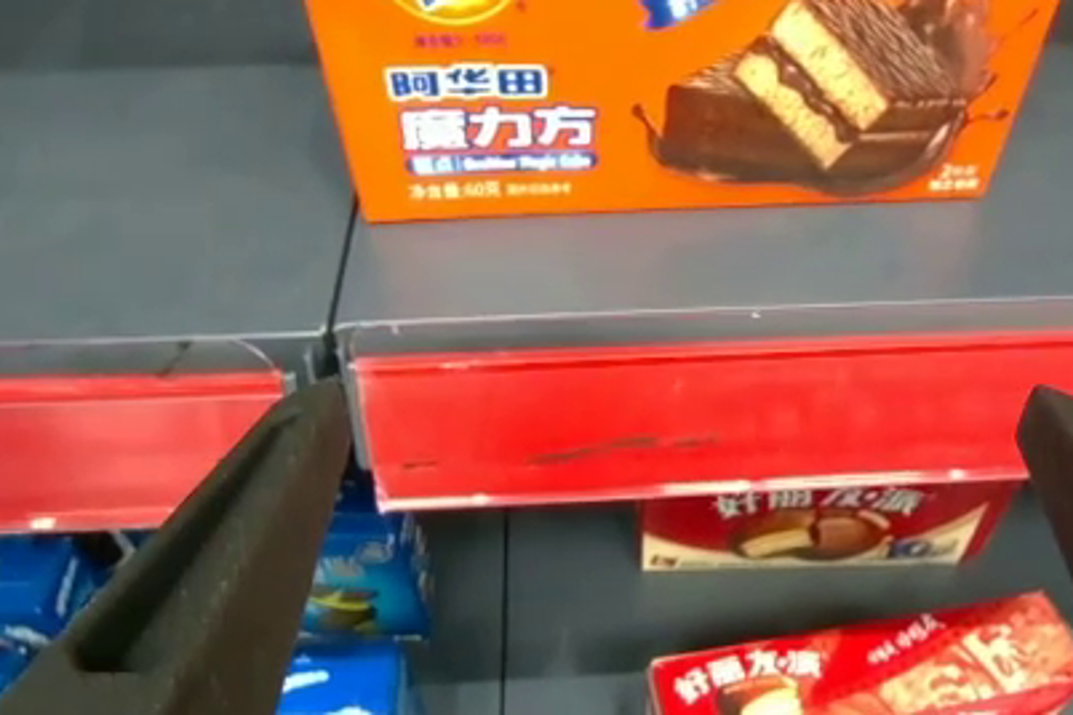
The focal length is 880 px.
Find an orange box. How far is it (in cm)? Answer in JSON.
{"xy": [559, 86], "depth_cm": 21.1}
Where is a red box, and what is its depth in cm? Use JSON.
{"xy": [826, 713], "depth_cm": 44.7}
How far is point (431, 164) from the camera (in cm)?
22.5
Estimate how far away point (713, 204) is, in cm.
24.1
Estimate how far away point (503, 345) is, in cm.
21.6
